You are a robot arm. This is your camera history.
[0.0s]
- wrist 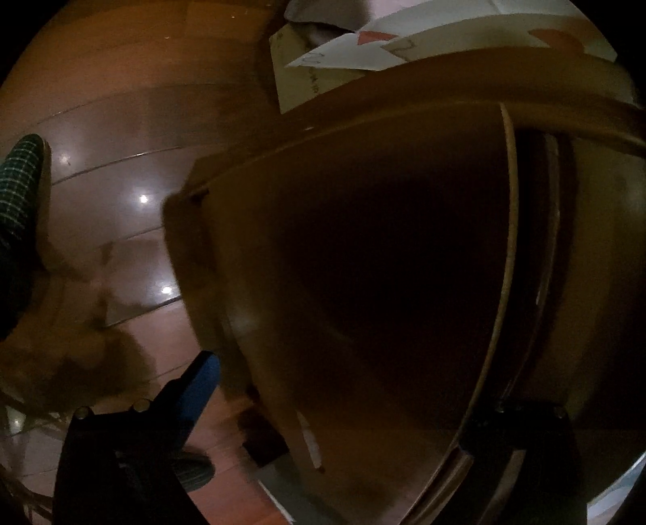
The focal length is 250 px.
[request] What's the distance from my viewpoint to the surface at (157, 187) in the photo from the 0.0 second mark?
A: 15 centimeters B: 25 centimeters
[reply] B
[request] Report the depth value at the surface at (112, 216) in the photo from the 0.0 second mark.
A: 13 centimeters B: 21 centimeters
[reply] B
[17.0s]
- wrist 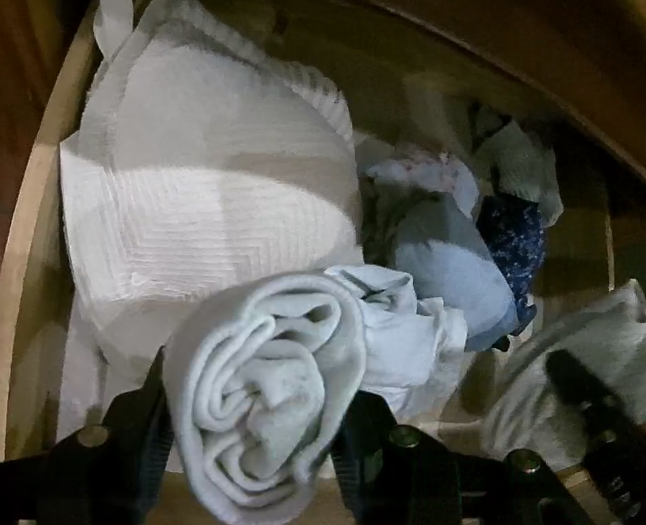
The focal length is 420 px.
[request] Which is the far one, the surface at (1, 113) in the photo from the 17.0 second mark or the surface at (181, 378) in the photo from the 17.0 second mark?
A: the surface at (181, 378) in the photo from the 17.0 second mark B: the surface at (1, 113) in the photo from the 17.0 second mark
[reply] B
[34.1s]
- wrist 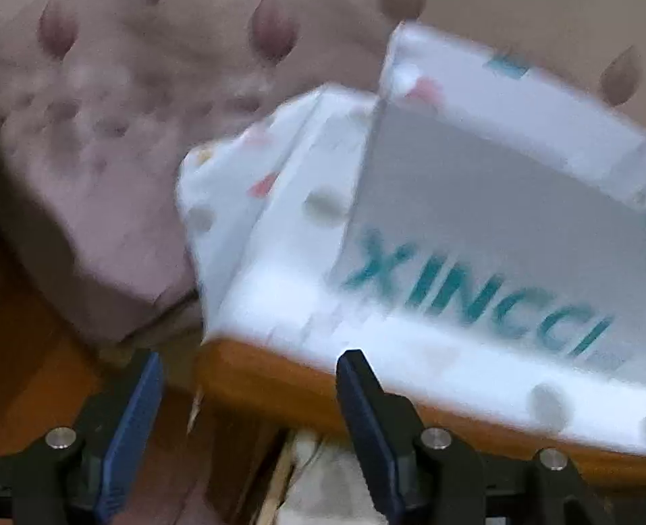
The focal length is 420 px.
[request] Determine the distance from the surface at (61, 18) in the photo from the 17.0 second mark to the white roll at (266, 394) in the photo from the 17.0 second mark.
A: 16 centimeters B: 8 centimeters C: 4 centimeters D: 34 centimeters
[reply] A
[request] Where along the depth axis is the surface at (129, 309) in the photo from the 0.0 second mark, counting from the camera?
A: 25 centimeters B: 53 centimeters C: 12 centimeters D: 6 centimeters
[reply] A
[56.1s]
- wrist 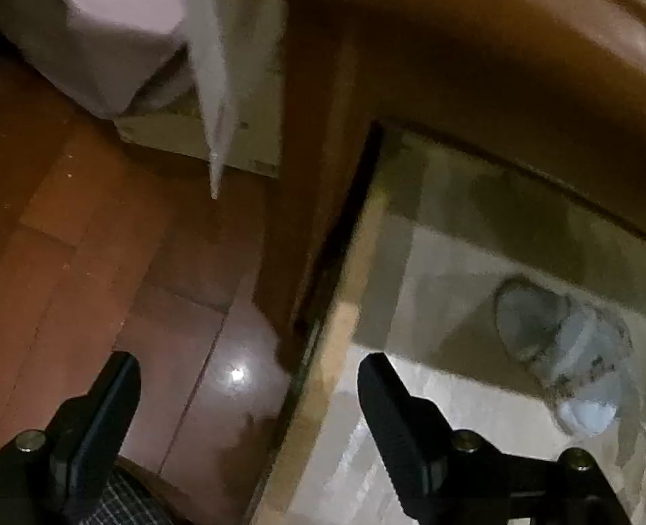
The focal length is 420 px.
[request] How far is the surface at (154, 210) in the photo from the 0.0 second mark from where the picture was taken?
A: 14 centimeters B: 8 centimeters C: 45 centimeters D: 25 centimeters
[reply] D
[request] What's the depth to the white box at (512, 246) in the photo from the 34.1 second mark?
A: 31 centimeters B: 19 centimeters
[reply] B
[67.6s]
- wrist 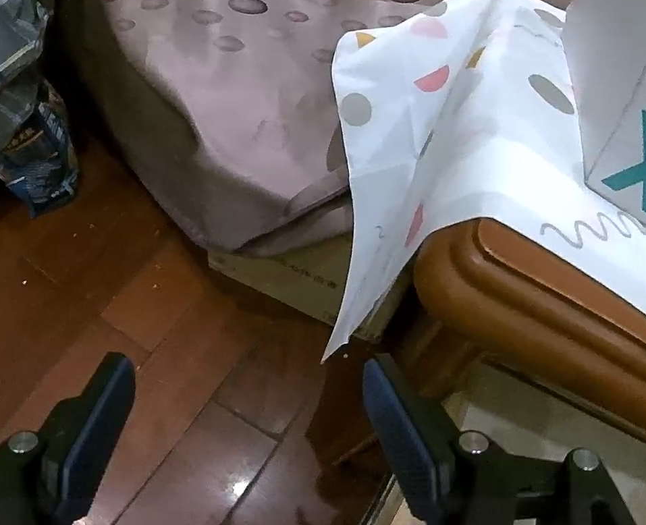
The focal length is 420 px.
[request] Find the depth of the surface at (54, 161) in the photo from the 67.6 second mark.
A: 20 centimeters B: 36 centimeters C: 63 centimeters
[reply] C
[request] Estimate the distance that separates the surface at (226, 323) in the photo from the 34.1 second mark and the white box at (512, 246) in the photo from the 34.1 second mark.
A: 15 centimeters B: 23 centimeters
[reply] A
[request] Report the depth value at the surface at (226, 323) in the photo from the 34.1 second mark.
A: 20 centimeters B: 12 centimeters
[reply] A
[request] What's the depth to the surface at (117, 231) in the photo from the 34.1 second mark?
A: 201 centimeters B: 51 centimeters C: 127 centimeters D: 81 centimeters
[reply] B
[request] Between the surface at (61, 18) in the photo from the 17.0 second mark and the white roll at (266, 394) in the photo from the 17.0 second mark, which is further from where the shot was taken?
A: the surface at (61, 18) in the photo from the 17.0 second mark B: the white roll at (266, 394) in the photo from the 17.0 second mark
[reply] A
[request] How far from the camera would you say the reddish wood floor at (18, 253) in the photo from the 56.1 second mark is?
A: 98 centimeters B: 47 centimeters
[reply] B
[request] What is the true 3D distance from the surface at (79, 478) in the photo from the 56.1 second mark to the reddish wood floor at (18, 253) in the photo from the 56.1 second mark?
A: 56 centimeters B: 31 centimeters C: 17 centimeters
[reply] A
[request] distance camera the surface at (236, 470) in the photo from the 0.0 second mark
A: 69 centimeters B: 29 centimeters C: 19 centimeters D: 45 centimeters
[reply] D
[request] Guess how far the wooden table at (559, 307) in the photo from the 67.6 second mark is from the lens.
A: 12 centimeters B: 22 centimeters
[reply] A
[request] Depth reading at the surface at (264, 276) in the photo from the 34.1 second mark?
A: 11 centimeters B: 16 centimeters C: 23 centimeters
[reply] C
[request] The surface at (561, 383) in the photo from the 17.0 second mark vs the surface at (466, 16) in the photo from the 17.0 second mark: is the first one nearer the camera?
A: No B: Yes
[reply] A
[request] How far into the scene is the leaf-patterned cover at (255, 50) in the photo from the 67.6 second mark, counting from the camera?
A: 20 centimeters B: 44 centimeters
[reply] B
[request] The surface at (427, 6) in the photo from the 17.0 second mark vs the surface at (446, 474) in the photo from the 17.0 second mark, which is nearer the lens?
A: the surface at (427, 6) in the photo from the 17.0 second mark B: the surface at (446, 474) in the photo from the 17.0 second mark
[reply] B
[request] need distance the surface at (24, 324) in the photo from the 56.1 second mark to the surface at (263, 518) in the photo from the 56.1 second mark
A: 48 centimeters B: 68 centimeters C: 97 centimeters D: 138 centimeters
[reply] A
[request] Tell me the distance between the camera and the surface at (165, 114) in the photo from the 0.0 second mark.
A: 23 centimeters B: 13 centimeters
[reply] A
